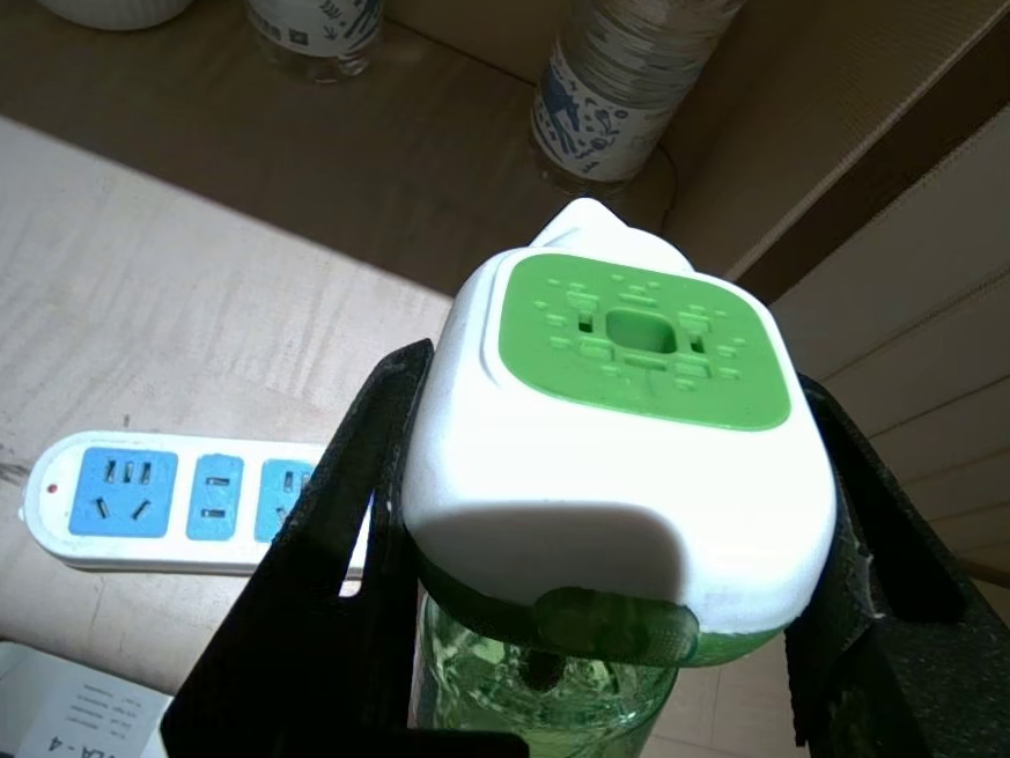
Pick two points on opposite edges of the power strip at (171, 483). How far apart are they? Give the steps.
Actual size ≈ 5.3 cm
Endpoints: (168, 571), (173, 435)
Apparent size = √((173 − 168)² + (571 − 435)²) = 136 px
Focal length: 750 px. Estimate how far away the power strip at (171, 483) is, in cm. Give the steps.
Distance = focal length × actual size ÷ apparent size = 750 × 5.3 ÷ 136 = 29.2 cm
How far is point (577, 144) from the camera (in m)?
0.356
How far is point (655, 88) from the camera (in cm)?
31.3
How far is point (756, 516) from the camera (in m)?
0.079
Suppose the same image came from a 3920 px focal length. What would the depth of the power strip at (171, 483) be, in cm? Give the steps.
Distance = focal length × actual size ÷ apparent size = 3920 × 5.3 ÷ 136 = 152.8 cm
